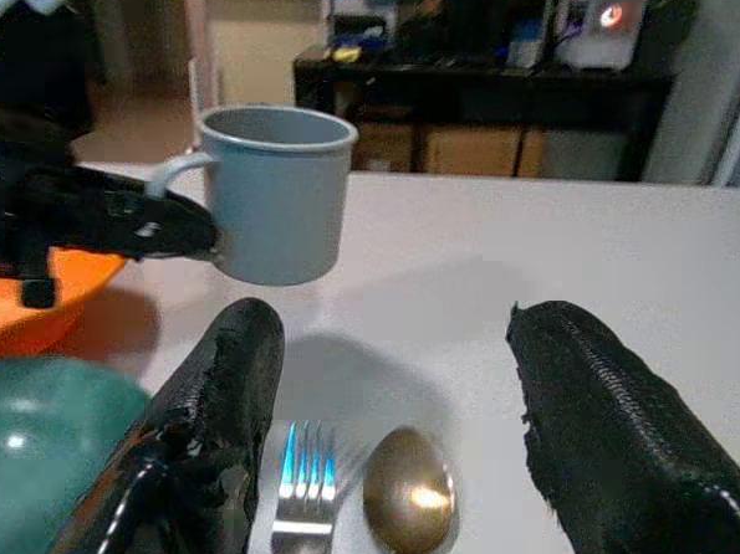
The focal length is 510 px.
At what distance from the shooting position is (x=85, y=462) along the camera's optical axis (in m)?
0.228

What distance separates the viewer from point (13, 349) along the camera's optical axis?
0.267 meters

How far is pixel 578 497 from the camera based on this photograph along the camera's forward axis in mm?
74

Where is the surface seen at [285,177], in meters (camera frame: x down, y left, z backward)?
(-0.046, 0.039, -0.231)

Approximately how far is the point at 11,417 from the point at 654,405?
0.274 m

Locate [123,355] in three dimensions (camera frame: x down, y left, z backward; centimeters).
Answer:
(4.8, 14.8, -30.2)

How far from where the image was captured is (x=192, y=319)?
0.335 meters

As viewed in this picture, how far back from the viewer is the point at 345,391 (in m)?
0.277

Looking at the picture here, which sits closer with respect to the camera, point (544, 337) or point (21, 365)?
point (544, 337)

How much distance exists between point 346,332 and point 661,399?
267mm

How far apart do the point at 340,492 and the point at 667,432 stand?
0.187 meters

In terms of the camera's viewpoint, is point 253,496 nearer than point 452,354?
Yes

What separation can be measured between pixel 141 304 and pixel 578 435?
0.333 meters

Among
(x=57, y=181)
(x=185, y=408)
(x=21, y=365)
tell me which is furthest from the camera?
(x=21, y=365)

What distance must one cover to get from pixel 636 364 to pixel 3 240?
203mm

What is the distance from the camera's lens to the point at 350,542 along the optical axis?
0.683ft

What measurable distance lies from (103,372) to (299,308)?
0.132 m

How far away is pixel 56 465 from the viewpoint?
227 mm

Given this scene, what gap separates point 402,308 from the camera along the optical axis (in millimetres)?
353

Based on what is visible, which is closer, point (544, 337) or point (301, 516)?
point (544, 337)

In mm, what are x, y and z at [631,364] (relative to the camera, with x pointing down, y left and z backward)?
(12, -37, -71)

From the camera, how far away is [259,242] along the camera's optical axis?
24.6cm

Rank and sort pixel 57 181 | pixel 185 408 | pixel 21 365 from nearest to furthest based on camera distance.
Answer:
pixel 185 408
pixel 57 181
pixel 21 365
